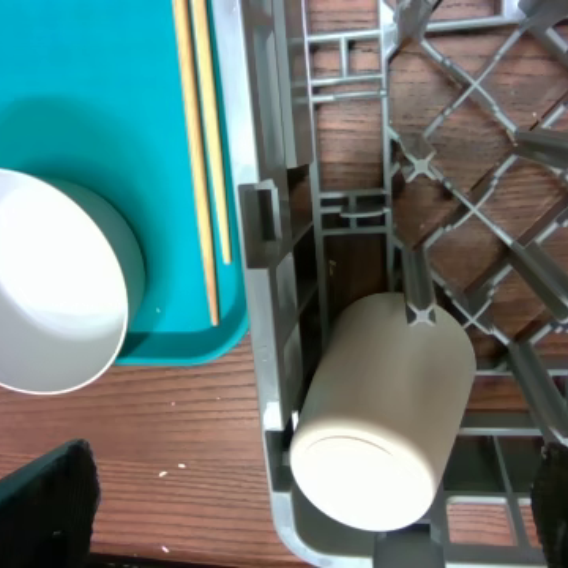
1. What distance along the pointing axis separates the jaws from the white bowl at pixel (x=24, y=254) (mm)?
204 mm
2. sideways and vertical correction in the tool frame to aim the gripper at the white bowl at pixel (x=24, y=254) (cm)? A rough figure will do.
17 cm left, then 4 cm down
